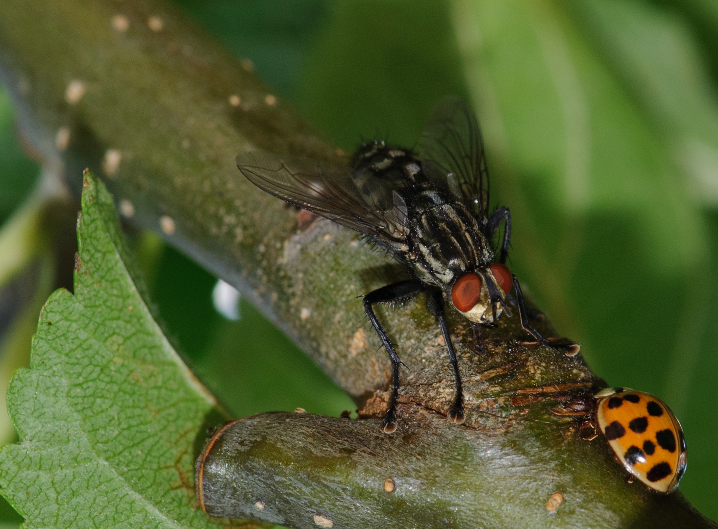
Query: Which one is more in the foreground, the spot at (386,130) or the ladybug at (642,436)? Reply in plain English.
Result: The ladybug at (642,436), by the look of it.
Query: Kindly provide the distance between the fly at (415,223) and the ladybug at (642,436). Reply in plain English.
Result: Approximately 0.8 inches.
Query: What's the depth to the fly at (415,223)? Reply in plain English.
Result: Maybe 2.5 inches.
